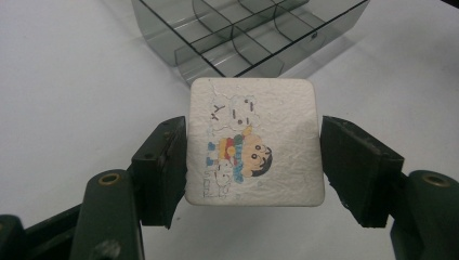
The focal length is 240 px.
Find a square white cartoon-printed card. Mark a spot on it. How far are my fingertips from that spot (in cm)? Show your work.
Where the fingertips would meet: at (249, 145), depth ≈ 11.4 cm
Square white cartoon-printed card: at (253, 159), depth ≈ 8.7 cm
Forward = object depth - fingertip depth = 8.7 - 11.4 = -2.7 cm
Right of the fingertips ≈ -0.1 cm
Down from the fingertips ≈ 0.4 cm
Straight-line distance = sqrt(forward^2 + right^2 + down^2) = sqrt((-2.7)^2 + (-0.1)^2 + 0.4^2) = 2.7 cm
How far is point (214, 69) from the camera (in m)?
0.150
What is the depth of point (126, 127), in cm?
17.2
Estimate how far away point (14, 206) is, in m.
0.137
